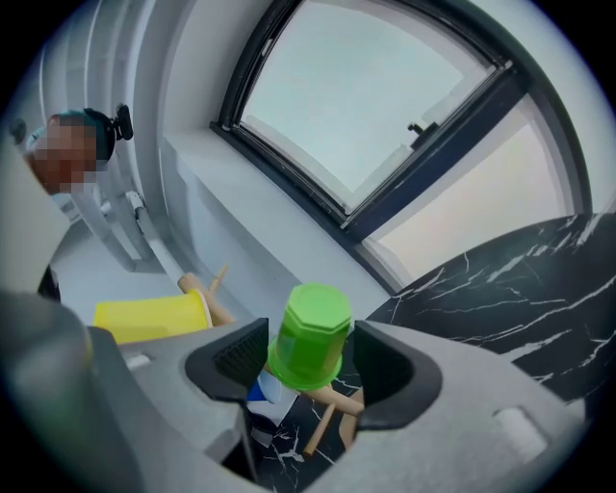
range the green cup seen at (310,337) to the surface at (303,147) (inches) ... 26
camera-to-green cup seen at (310,337) distance (inches) ... 3
the surface at (259,174) distance from the surface at (290,114) (inches) ... 12
distant one of the surface at (254,227), the surface at (303,147) ... surface at (303,147)
depth at the surface at (290,114) (inches) ... 19
